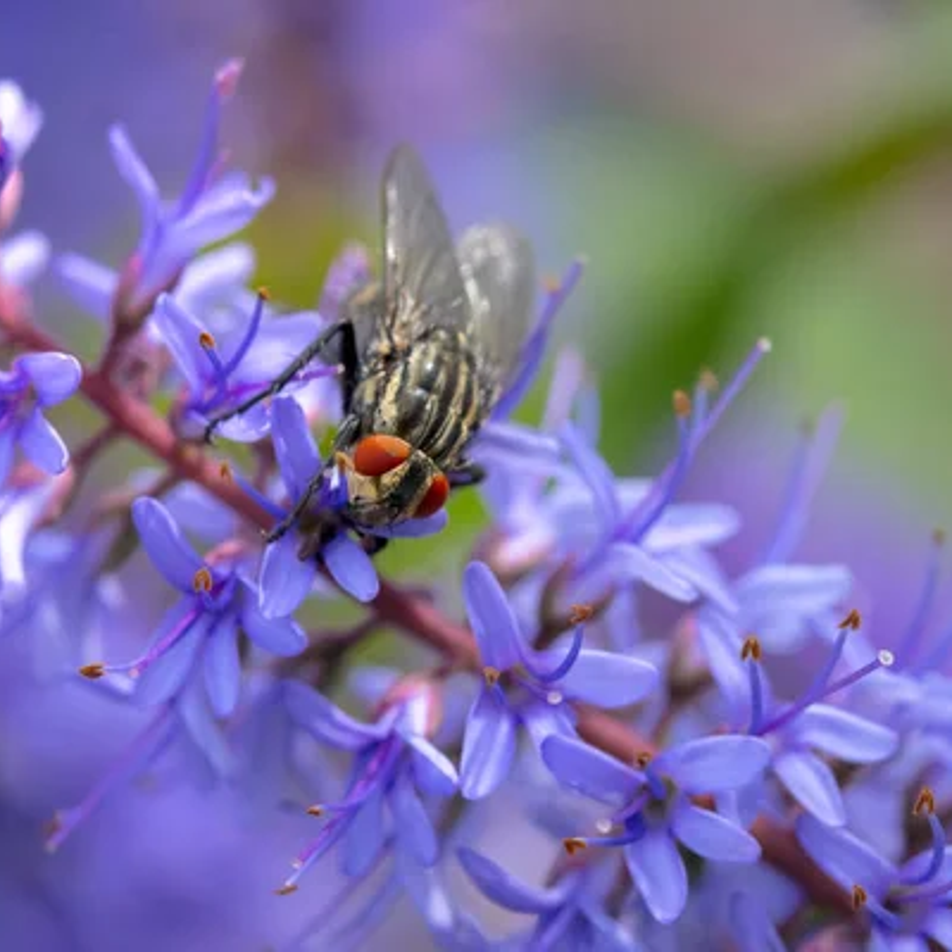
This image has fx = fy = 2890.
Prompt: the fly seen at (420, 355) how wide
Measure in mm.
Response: 5 millimetres

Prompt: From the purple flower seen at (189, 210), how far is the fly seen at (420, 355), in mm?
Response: 8 millimetres

